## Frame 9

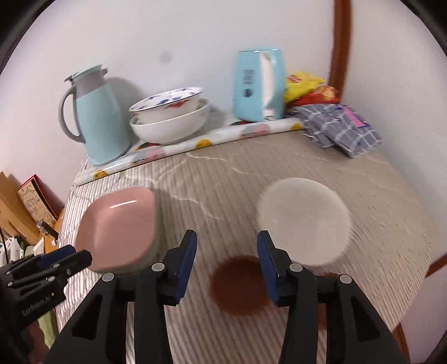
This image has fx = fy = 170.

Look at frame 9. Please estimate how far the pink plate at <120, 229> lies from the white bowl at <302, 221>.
0.273 m
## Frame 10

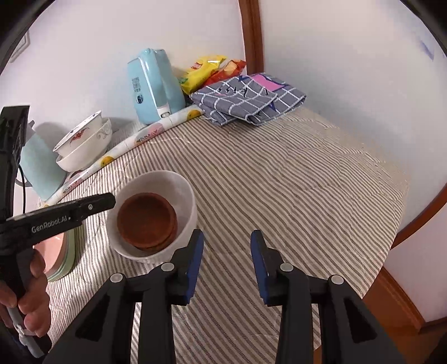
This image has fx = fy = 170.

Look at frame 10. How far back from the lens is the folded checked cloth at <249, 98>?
0.382 m
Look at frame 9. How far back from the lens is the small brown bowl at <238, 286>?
0.169 m
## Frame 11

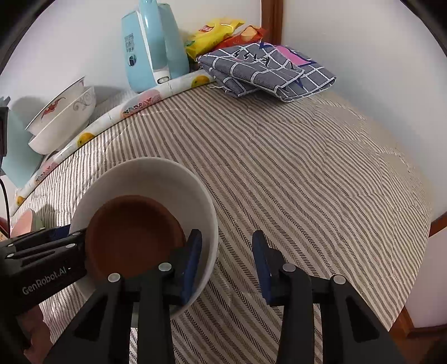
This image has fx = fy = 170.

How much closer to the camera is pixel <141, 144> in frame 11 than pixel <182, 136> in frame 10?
0.154 m
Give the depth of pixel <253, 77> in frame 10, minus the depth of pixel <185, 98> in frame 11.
0.134 m
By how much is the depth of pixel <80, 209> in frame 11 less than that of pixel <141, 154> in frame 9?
0.226 m
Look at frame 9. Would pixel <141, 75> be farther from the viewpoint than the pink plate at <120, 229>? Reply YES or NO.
YES
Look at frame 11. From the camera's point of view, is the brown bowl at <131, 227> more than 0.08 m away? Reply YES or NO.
YES
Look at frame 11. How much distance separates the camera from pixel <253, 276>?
0.133 m
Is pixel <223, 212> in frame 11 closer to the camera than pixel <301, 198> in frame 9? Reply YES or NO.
YES
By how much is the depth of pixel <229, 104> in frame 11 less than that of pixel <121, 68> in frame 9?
0.046 m
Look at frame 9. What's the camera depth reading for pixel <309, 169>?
0.321 m
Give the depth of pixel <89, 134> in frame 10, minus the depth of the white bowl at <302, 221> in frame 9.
0.085 m
